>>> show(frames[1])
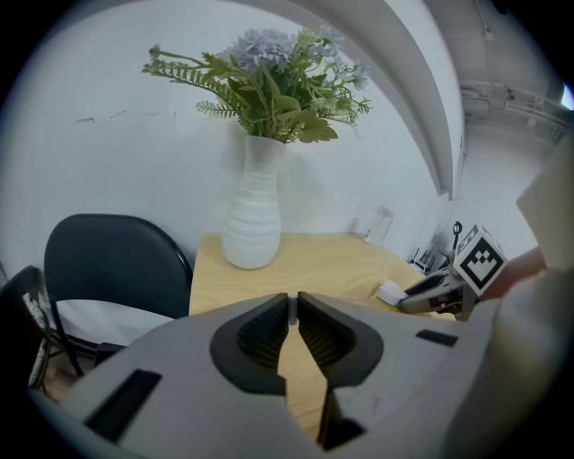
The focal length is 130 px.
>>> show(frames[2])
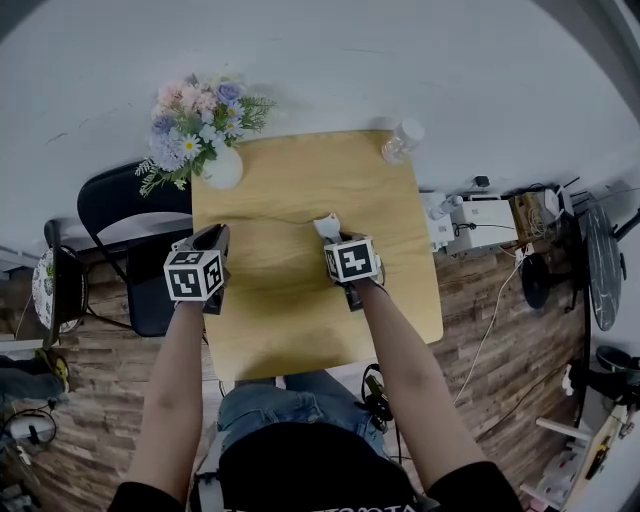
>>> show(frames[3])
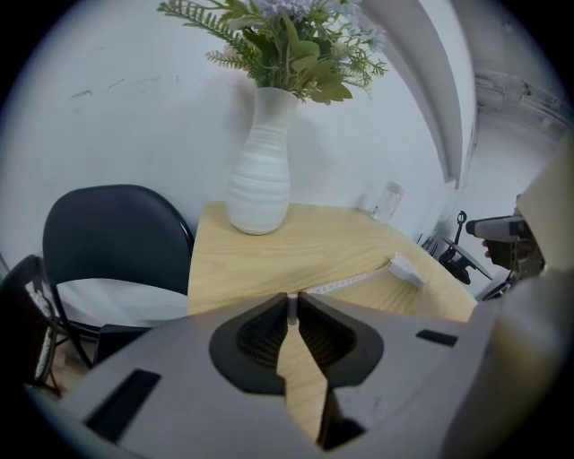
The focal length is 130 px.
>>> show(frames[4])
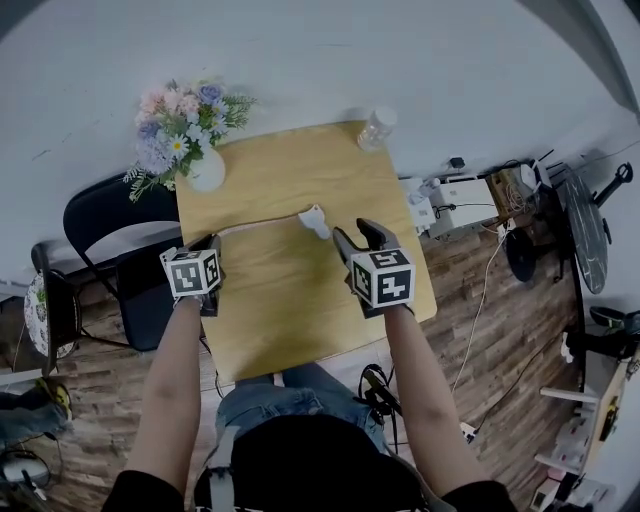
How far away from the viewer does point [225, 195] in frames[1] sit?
around 26.5 cm
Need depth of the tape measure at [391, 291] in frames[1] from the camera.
around 20.8 cm
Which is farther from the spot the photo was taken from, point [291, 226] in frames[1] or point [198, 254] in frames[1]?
point [291, 226] in frames[1]
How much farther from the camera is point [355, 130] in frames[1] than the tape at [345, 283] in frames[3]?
16.4 cm
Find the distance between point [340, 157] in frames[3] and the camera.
around 34.1 cm
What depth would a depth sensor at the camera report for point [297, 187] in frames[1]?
around 33.4 cm
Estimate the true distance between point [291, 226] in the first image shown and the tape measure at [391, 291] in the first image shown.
around 28.3 cm
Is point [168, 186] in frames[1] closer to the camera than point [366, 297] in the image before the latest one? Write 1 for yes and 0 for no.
0
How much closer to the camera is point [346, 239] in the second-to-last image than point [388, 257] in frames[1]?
12.6 cm
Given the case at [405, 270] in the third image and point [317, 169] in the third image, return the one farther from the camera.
point [317, 169] in the third image
